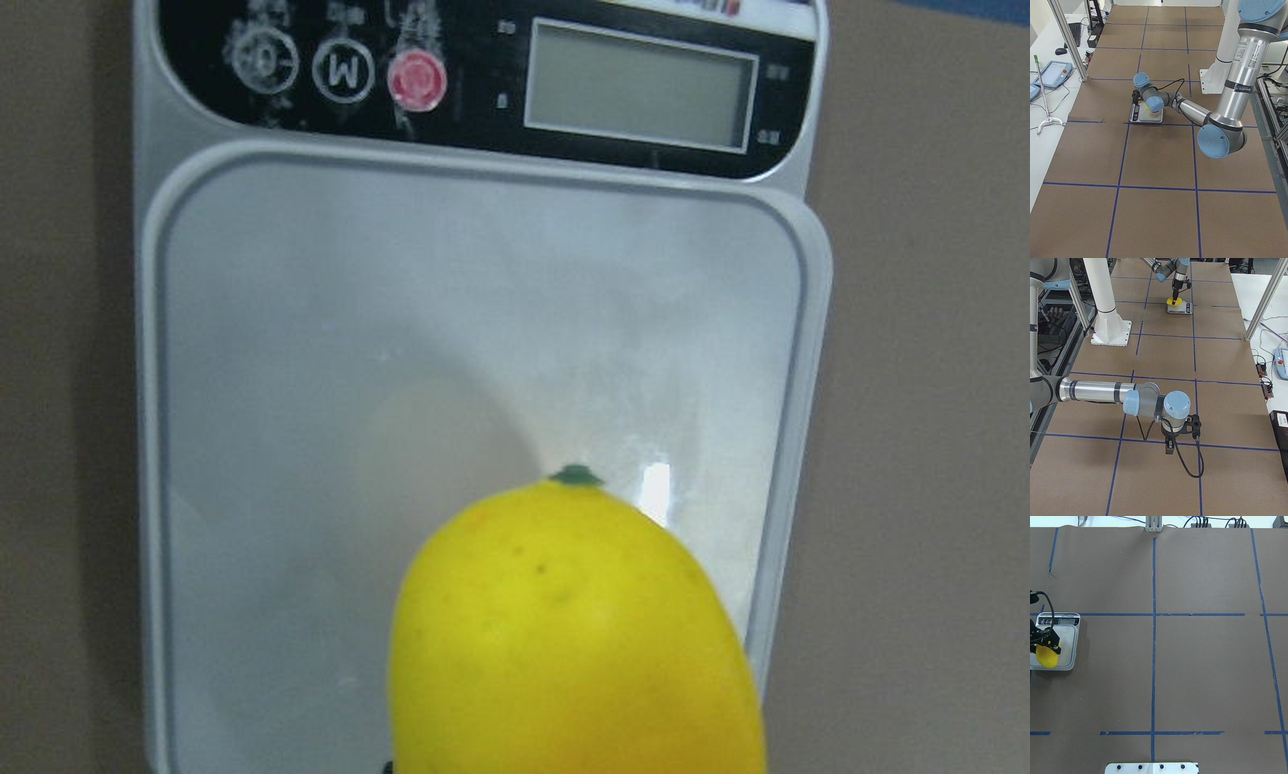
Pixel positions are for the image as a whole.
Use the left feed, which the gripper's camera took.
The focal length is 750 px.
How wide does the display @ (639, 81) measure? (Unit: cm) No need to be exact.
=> Around 2 cm
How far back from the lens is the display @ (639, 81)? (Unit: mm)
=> Around 158 mm
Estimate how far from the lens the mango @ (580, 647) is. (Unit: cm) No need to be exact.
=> Around 12 cm
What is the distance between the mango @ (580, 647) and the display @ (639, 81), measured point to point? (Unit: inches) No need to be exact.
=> Around 5 in
